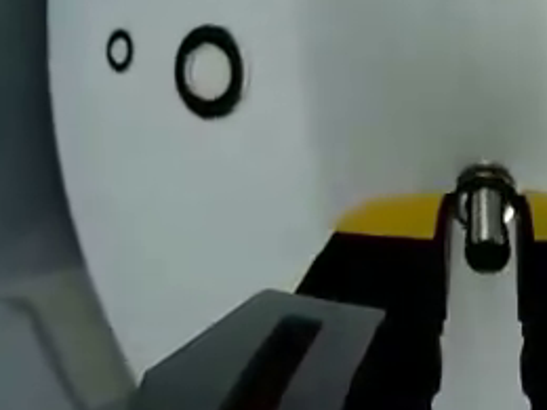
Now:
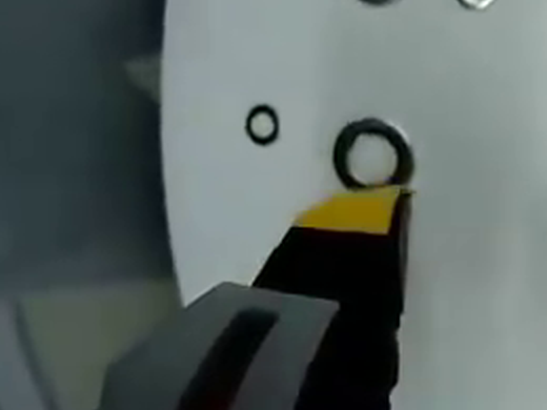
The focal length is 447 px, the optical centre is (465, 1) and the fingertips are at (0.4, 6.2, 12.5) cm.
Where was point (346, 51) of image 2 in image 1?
out of view
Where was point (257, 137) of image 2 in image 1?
[116, 65]
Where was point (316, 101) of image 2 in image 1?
[166, 16]
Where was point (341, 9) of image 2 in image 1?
out of view
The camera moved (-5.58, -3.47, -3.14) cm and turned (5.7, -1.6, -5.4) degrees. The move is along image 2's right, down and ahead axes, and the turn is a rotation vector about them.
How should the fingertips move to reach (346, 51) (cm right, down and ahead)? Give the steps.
Same point in image 1: out of view, so can't triangulate
Estimated depth ≈ 19.4 cm
Right of the camera = (x - centre x) * depth / focal length = (346 - 465) * 19.4 / 447 = -5.2 cm
Down from the camera = (y - centre y) * depth / focal length = (51 - 1) * 19.4 / 447 = 2.2 cm
From the fingertips = (right, down, depth) - fingertips = (-5.2, 2.2, 19.4) - (0.4, 6.2, 12.5) = (-5.6, -4.0, 6.9) cm
If I closed now, would that point be between the fingertips? no
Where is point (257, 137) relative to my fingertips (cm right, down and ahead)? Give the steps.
Same point in image 1: (116, 65)
Lens distortion: too large to triangulate
Estimated depth ≈ 18.3 cm
Right of the camera ≈ -9.5 cm
Down from the camera ≈ 6.3 cm
From the fingertips = (right, down, depth) - fingertips = (-9.5, 6.3, 18.3) - (0.4, 6.2, 12.5) = (-9.9, 0.1, 5.8) cm
If I closed now, would that point be between the fingertips? no
